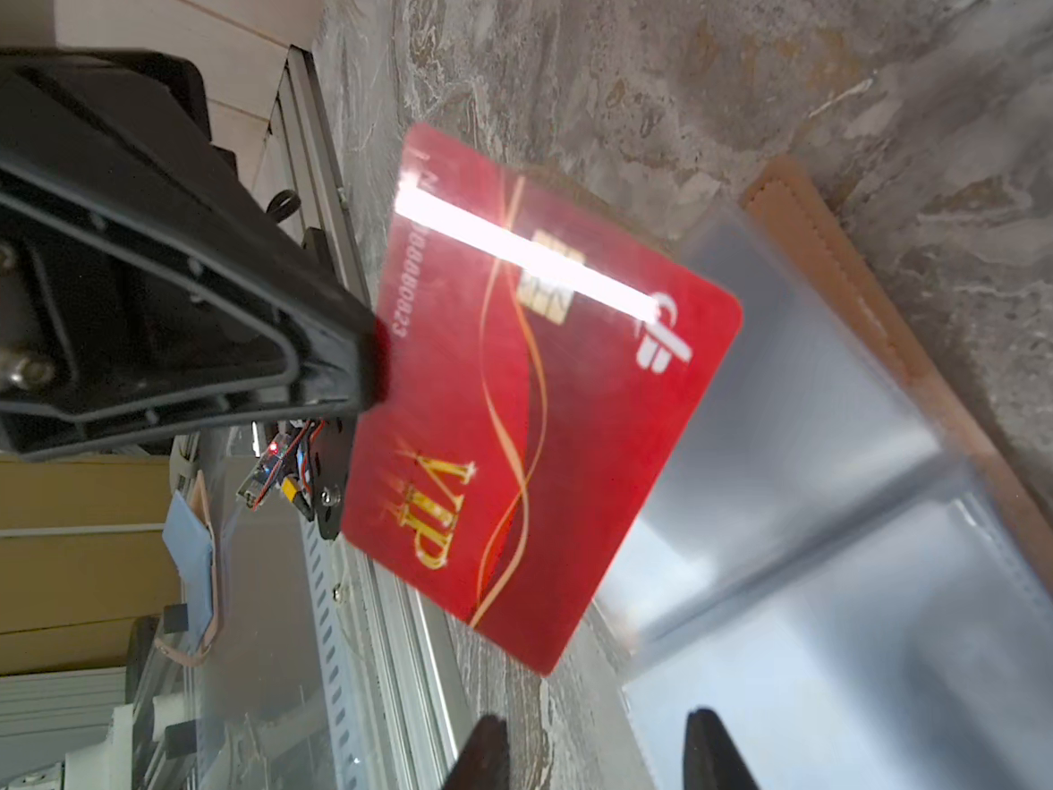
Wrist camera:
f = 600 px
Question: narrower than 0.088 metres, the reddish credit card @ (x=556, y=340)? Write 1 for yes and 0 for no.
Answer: 1

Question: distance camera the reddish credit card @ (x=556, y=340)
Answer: Close to 0.091 metres.

